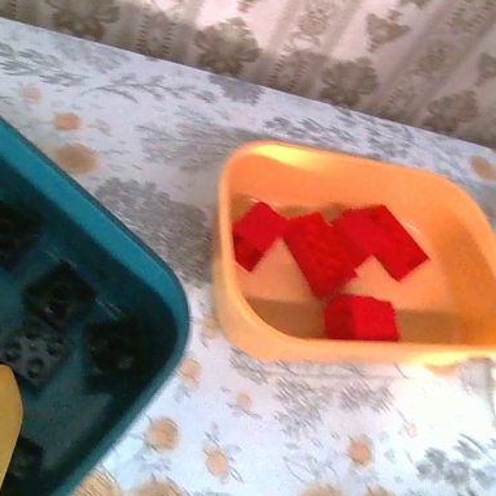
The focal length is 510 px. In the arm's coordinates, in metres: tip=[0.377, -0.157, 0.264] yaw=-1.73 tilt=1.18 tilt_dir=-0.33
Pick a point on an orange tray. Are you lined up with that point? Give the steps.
Orange tray: at (227, 279)
Where the gripper would land, going straight down: below the image
Error right in the image ≈ 0.046 m
Error up in the image ≈ 0.128 m
Image right, in the arm's axes = (cos(yaw), sin(yaw)) = (cos(-1.73), sin(-1.73)) = (-0.159, -0.987)
Image up, in the arm's axes = (-sin(yaw), cos(yaw)) = (0.987, -0.159)
Move = error right · image right + error up · image up = 0.046 · (-0.159, -0.987) + 0.128 · (0.987, -0.159) = (0.119, -0.066) m
Goal = tip + move = (0.377, -0.157) + (0.119, -0.066) = (0.496, -0.223) m
Distance to move = √(0.119² + (-0.066)²) = 0.136 m
Lined up (within 0.02 m)? 0.136 ≥ 0.02, so no
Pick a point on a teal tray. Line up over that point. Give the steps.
Teal tray: at (154, 293)
Where the gripper would land, going straight down: below the image
Error right in the image ≈ 0.006 m
Error up in the image ≈ 0.121 m
Image right, in the arm's axes = (cos(yaw), sin(yaw)) = (cos(-1.73), sin(-1.73)) = (-0.159, -0.987)
Image up, in the arm's axes = (-sin(yaw), cos(yaw)) = (0.987, -0.159)
Move = error right · image right + error up · image up = 0.006 · (-0.159, -0.987) + 0.121 · (0.987, -0.159) = (0.118, -0.025) m
Goal = tip + move = (0.377, -0.157) + (0.118, -0.025) = (0.495, -0.182) m
Distance to move = √(0.118² + (-0.025)²) = 0.121 m
Lined up to begin with (within 0.02 m)? 0.121 ≥ 0.02, so no
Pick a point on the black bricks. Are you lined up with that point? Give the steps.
Black bricks: at (3, 231)
Where the gripper would land, going straight down: below the image
Error right in the image ≈ -0.091 m
Error up in the image ≈ 0.157 m
Image right, in the arm's axes = (cos(yaw), sin(yaw)) = (cos(-1.73), sin(-1.73)) = (-0.159, -0.987)
Image up, in the arm's axes = (-sin(yaw), cos(yaw)) = (0.987, -0.159)
Move = error right · image right + error up · image up = -0.091 · (-0.159, -0.987) + 0.157 · (0.987, -0.159) = (0.169, 0.065) m
Goal = tip + move = (0.377, -0.157) + (0.169, 0.065) = (0.546, -0.092) m
Distance to move = √(0.169² + 0.065²) = 0.181 m
Lined up (within 0.02 m)? 0.181 ≥ 0.02, so no
